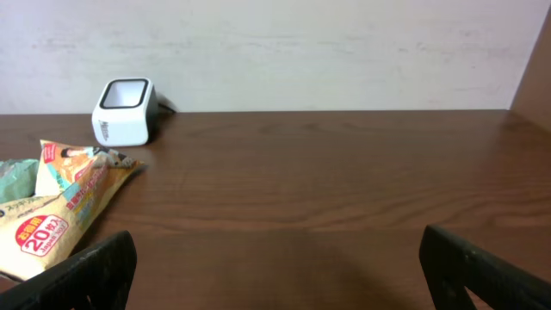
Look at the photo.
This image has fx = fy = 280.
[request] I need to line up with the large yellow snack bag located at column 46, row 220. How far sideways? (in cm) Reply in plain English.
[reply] Lining my fingers up with the large yellow snack bag takes a sideways move of 21.7 centimeters left.
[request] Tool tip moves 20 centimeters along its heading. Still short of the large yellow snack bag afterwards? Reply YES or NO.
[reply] NO.
